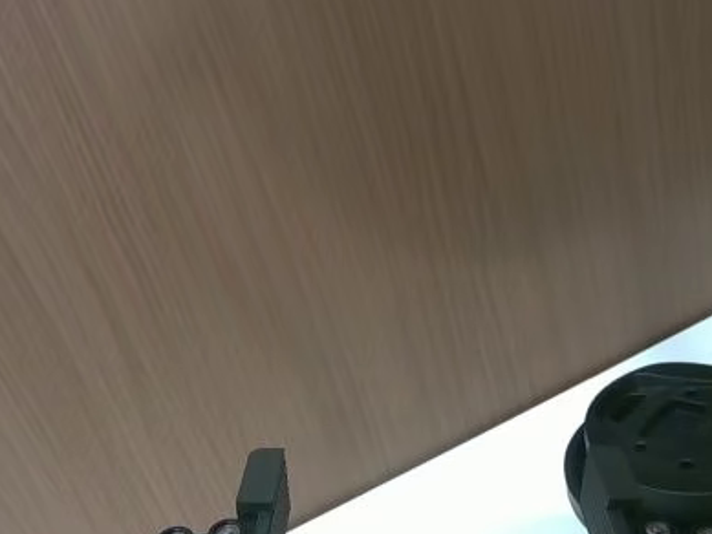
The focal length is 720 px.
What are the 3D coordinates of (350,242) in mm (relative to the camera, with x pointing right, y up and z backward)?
(-2, 12, -385)

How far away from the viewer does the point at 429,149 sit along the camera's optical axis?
0.39 metres

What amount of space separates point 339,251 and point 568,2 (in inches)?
7.29

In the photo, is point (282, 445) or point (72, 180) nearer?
point (72, 180)

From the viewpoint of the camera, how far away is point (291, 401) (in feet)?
1.30

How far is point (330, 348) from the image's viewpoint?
1.298ft

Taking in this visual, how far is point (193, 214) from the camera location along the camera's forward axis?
1.160 feet

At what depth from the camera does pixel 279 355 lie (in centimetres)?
38.6

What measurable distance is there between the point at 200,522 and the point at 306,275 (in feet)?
0.49

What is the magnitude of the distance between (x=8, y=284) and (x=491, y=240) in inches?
9.80

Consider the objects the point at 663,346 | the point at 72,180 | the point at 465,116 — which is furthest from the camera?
the point at 663,346

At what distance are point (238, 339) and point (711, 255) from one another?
0.33 meters

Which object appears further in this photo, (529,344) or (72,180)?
(529,344)

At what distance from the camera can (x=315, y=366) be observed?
1.297 feet

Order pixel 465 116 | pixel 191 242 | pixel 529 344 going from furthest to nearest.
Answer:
pixel 529 344 → pixel 465 116 → pixel 191 242

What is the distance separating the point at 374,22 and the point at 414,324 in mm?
162

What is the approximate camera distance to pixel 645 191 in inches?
17.63

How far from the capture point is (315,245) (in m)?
0.38

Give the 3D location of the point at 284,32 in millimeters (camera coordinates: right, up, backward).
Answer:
(-33, 109, -349)

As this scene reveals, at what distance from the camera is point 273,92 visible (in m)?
0.35

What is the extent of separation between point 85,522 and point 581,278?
0.32m

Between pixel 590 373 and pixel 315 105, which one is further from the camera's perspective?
pixel 590 373

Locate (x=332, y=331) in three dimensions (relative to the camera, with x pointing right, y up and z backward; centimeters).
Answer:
(-1.2, -3.6, -39.4)
